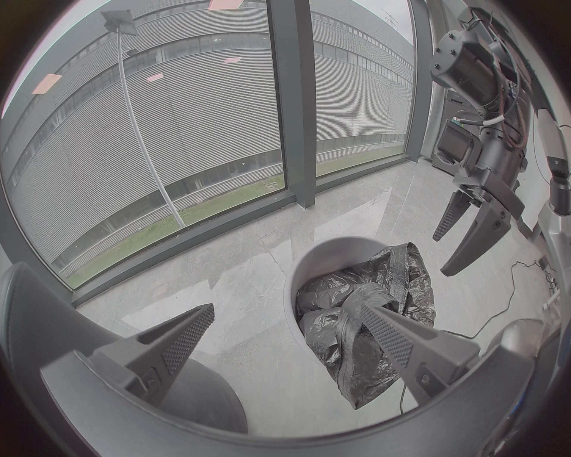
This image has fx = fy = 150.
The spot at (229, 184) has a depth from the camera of 641 mm.
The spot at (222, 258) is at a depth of 567 mm.
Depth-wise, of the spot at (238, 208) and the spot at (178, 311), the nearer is the spot at (178, 311).
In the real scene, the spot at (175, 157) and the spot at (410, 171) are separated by 1645 mm, point to point.
